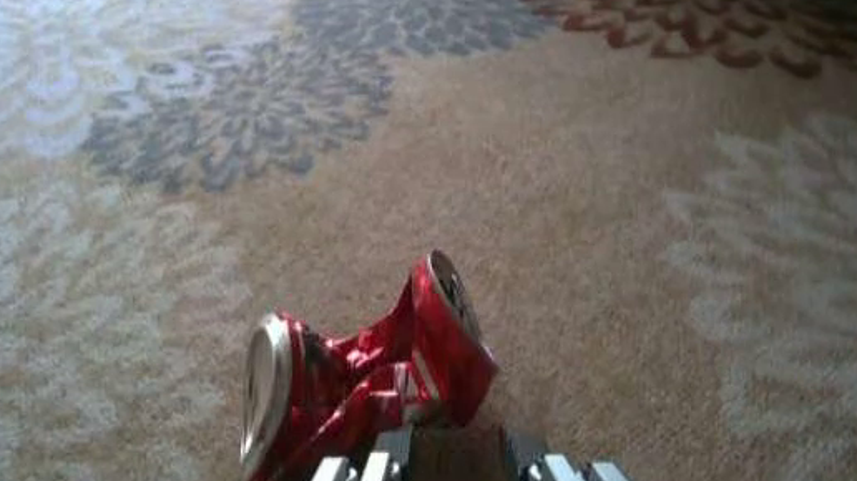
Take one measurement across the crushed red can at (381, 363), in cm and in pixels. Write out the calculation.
Real size ~ 10.4 cm
Edge pixels: (243, 416), (477, 327)
Apparent size = sqrt((477 - 243)**2 + (416 - 327)**2) = 250 px
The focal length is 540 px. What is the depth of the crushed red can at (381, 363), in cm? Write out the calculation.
Distance = focal length * real size / apparent size = 540 * 10.4 / 250 = 22.5 cm
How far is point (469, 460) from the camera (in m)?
0.23
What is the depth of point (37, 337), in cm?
29.8
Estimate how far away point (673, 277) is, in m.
0.31
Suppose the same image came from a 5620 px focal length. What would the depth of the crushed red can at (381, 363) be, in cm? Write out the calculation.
Distance = focal length * real size / apparent size = 5620 * 10.4 / 250 = 233.8 cm
